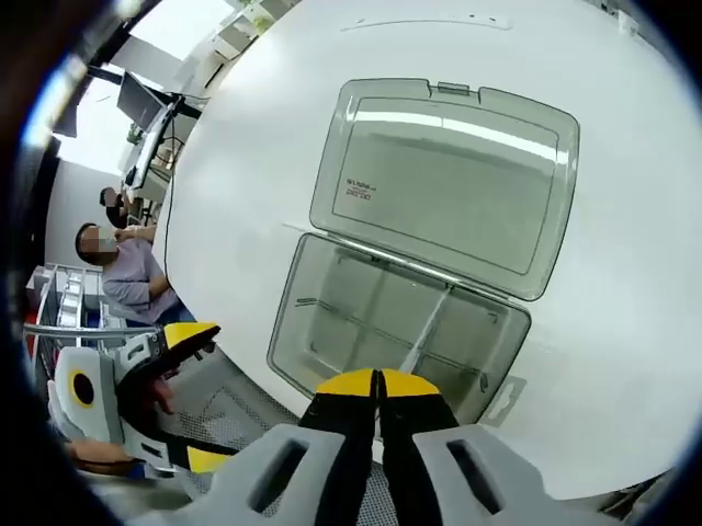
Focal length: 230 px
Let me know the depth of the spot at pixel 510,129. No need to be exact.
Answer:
Around 0.10 metres
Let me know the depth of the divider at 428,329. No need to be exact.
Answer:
Around 0.17 metres
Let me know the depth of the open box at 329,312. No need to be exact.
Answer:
Around 0.20 metres
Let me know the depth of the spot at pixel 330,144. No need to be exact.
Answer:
Around 0.15 metres
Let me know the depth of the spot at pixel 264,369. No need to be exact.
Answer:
Around 0.23 metres
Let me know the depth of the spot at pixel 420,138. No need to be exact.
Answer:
Around 0.13 metres
